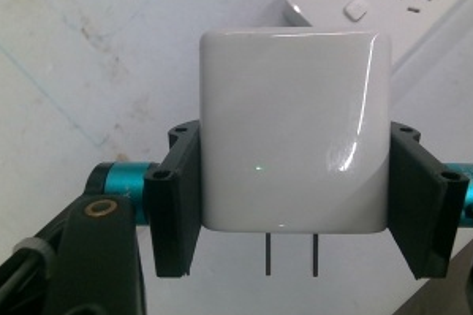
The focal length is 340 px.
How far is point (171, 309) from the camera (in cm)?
26.3
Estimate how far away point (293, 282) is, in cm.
25.6
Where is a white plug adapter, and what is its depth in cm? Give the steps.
Pixel: (295, 122)
Endpoints: (295, 29), (295, 231)
Span in the image = 231 - 29 = 202 px
True span ≈ 5.4 cm
Depth = focal length × true span / span in the image = 340 × 5.4 / 202 = 9.1 cm
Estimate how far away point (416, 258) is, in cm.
8.1
